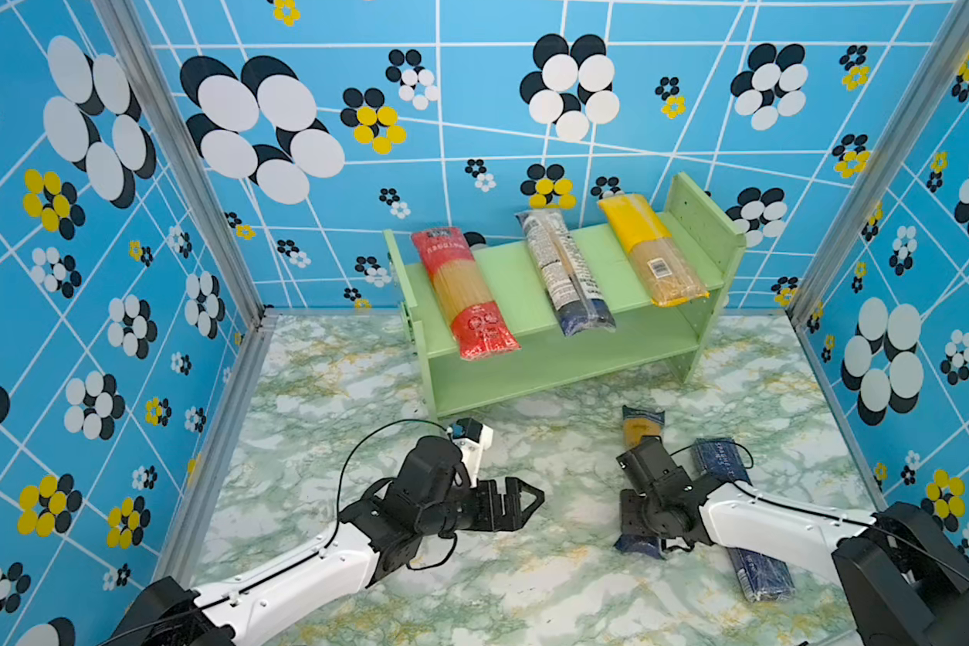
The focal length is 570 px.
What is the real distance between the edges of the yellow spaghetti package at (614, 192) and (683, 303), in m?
0.259
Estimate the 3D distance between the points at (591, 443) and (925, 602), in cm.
58.9
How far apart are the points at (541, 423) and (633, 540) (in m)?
0.272
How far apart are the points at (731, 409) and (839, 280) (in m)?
0.354
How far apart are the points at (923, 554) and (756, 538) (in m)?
0.152
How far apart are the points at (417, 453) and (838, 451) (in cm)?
80.1
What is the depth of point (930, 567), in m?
0.487
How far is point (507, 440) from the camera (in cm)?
102.6
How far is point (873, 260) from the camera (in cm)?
103.0
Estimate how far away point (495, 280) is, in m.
0.888
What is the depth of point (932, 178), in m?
0.891
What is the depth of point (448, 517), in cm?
70.0
